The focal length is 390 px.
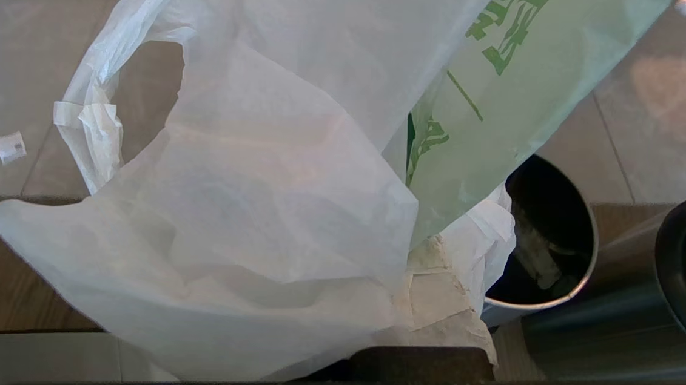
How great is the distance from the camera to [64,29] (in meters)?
0.98

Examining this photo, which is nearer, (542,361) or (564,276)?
(564,276)

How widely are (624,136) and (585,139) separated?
10.1 cm

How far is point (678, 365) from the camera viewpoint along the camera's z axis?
1.416ft

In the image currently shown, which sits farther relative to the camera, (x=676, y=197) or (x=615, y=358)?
(x=676, y=197)

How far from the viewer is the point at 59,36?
965 mm

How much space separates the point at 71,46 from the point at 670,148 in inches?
56.20

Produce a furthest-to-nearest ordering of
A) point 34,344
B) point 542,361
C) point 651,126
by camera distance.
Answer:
1. point 651,126
2. point 542,361
3. point 34,344

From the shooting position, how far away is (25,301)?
66.2 centimetres

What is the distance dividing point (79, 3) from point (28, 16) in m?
0.13

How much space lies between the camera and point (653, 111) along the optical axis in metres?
0.90

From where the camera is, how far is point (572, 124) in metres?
0.84

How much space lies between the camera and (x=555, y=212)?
464 mm

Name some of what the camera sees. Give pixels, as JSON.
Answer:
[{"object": "trash bag", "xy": [253, 207]}]

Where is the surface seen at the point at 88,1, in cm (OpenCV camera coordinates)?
(-70.3, -52.9, 102.7)

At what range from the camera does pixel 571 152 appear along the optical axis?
2.660ft

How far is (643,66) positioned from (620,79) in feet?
0.31

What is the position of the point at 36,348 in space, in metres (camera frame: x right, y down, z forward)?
(-0.326, 0.167, 0.400)
